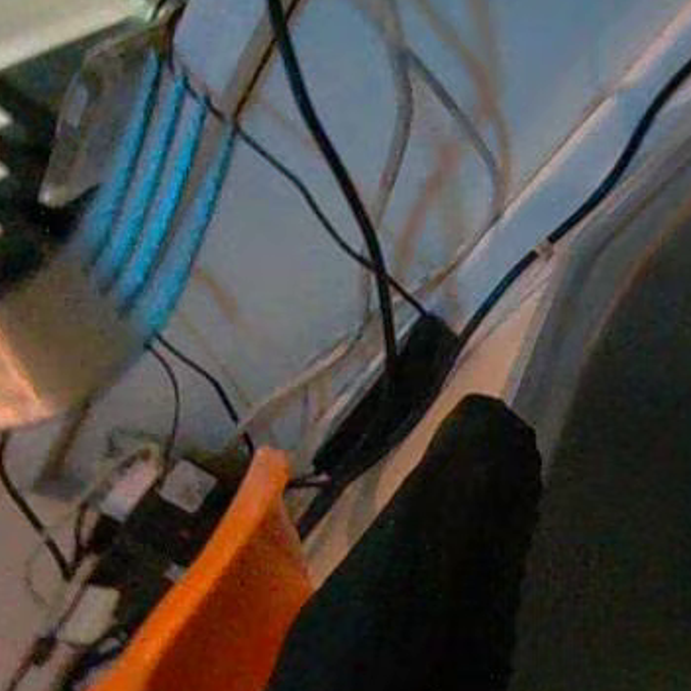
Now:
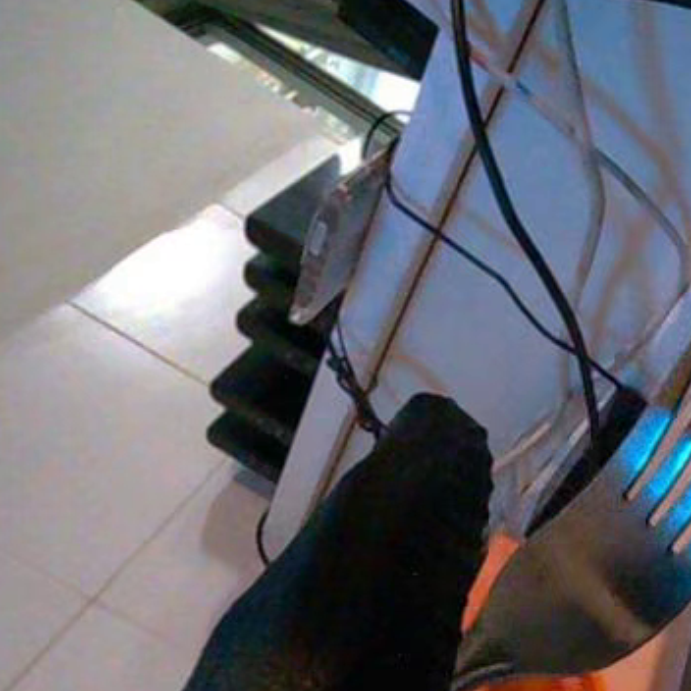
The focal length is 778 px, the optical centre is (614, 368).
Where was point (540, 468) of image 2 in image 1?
[336, 395]
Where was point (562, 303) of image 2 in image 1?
[363, 218]
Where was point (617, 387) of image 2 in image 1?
[421, 314]
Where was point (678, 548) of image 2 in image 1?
moved
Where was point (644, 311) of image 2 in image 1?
[454, 235]
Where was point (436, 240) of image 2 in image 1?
[228, 131]
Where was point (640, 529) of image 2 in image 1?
moved
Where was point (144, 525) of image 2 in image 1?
out of view
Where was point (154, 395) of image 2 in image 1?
out of view
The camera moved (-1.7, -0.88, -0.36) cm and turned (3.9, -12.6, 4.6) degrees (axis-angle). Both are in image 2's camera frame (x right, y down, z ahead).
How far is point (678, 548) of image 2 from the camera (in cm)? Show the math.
Same point in image 1: it moved, so can't triangulate
Depth by eye ≈ 11.7 cm
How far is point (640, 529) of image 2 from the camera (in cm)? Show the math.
Same point in image 1: it moved, so can't triangulate
Depth by eye ≈ 11.9 cm
